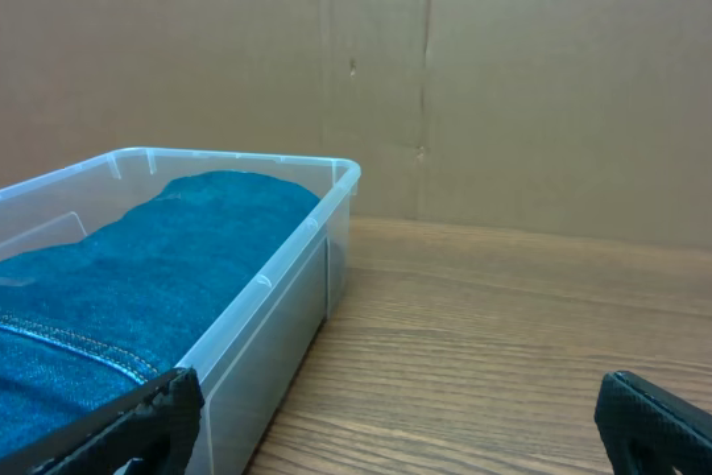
What is the depth gap between the gripper fingertips and the blue cloth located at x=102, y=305, along the approach direction only, in millimetres? Write numbers in words.
One hundred twenty-one millimetres.
How far must I translate sideways so my jaws align with the blue cloth, in millimetres? Write numbers in words.
One hundred sixty-two millimetres to the left.
